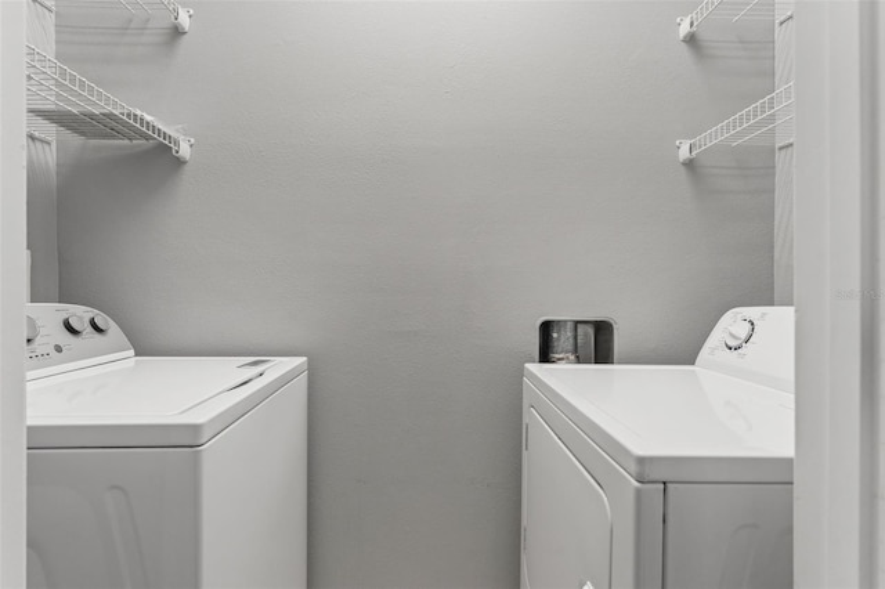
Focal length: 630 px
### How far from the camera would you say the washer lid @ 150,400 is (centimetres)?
Roughly 134.4 centimetres.

